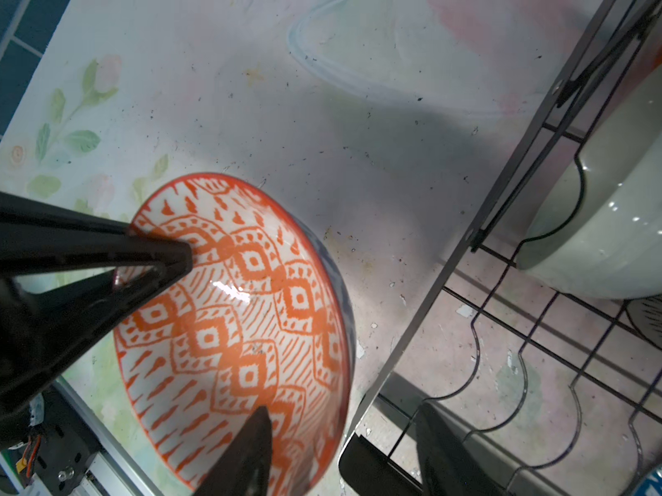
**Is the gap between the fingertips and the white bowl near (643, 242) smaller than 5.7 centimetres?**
No

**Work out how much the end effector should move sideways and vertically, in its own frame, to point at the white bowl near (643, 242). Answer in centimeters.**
Move 12.4 centimetres right and 4.2 centimetres up.

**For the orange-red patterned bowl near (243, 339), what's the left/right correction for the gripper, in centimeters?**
Around 5.2 centimetres left.

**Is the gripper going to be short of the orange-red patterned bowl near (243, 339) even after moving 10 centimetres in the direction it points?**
No

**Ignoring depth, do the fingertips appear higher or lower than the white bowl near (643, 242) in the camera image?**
In the camera image, the fingertips appear lower than the white bowl near (643, 242).

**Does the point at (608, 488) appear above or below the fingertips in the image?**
In the image, the point at (608, 488) is below the fingertips.

